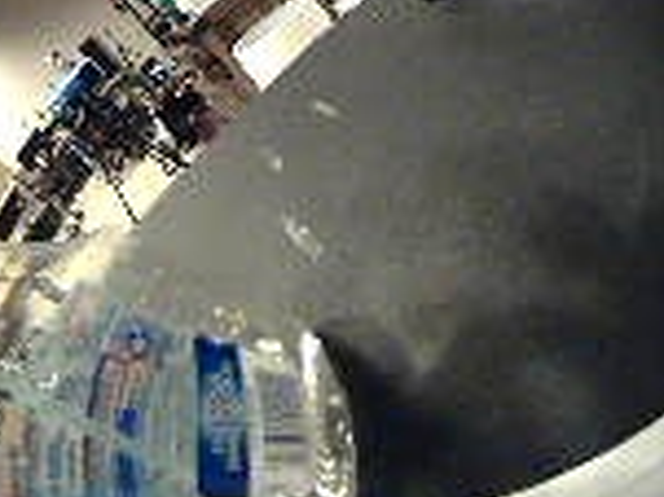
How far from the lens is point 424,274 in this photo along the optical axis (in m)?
0.159

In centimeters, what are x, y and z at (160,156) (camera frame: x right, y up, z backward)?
(-160.1, 76.8, -279.2)

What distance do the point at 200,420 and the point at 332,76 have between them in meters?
0.304

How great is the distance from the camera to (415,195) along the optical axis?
182mm

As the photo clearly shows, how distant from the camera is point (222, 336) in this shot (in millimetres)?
101

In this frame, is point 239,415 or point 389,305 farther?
point 389,305

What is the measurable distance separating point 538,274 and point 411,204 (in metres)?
0.078

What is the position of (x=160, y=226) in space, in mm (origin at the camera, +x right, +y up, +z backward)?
(-186, 16, -342)

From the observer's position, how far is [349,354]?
0.535 ft

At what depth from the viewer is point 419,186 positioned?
0.182 metres

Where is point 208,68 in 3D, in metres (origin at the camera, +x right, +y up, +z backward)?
(-0.425, 0.570, -0.949)

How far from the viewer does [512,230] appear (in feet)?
0.465

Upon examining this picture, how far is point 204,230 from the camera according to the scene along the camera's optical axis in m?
0.287

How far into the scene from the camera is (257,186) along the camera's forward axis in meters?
0.273

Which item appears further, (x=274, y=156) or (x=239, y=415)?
(x=274, y=156)

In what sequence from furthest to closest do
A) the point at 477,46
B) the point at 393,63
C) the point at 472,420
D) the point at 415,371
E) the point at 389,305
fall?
the point at 393,63
the point at 477,46
the point at 389,305
the point at 415,371
the point at 472,420

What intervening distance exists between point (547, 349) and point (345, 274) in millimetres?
106

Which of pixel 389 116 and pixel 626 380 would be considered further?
pixel 389 116

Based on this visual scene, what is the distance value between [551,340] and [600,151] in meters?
0.094

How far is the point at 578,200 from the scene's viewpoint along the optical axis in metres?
0.127

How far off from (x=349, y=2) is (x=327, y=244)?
110.5cm

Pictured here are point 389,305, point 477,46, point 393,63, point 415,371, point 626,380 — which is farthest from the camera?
point 393,63

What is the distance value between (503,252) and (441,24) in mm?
229
